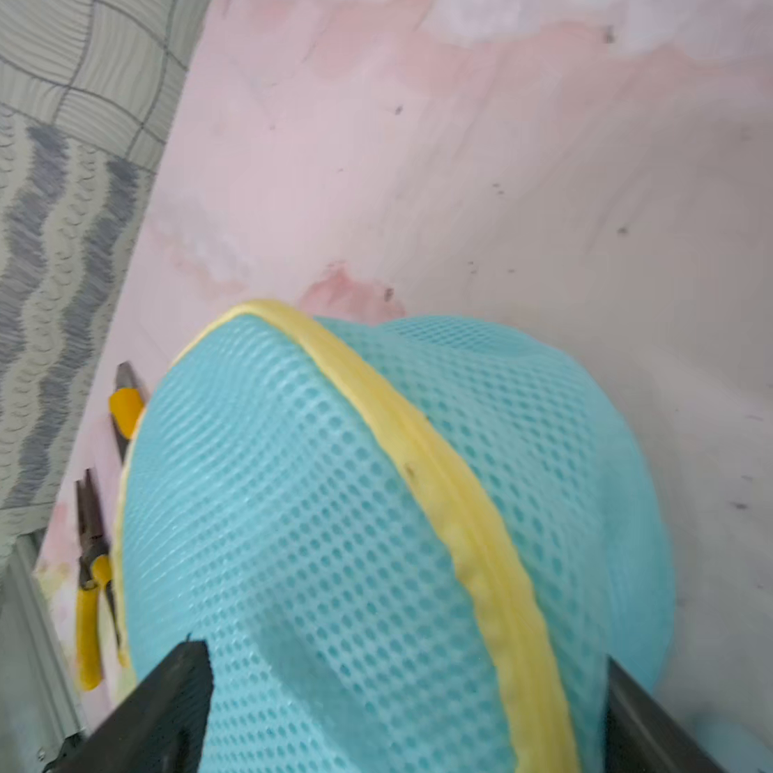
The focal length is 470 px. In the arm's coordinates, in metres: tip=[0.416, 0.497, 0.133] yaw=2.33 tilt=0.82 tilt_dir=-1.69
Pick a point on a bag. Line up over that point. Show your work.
Bag: at (331, 494)
Where the gripper would land: (380, 663)
Error right in the picture ~ -0.003 m
Error up in the picture ~ 0.032 m
Picture right, in the arm's axes = (cos(yaw), sin(yaw)) = (cos(2.33), sin(2.33)) = (-0.688, 0.725)
Picture up, in the arm's axes = (-sin(yaw), cos(yaw)) = (-0.725, -0.688)
Move = error right * picture right + error up * picture up = -0.003 * (-0.688, 0.725) + 0.032 * (-0.725, -0.688) = (-0.021, -0.024) m
Goal = tip + move = (0.416, 0.497) + (-0.021, -0.024) = (0.395, 0.473) m
Length of the move = sqrt((-0.021)**2 + (-0.024)**2) = 0.032 m
Lined up before the move (within 0.02 m)? 0.032 >= 0.02, so no
